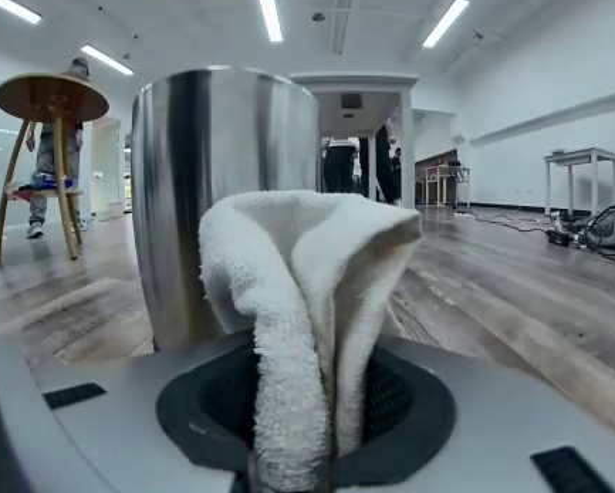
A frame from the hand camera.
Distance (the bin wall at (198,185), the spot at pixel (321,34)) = 4.99 m
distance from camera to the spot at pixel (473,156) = 3.77 m
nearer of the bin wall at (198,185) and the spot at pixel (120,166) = The bin wall at (198,185)
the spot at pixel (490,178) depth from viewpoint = 3.42 m
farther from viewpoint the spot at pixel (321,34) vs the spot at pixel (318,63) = The spot at pixel (318,63)
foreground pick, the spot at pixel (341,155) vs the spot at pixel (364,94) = The spot at pixel (364,94)
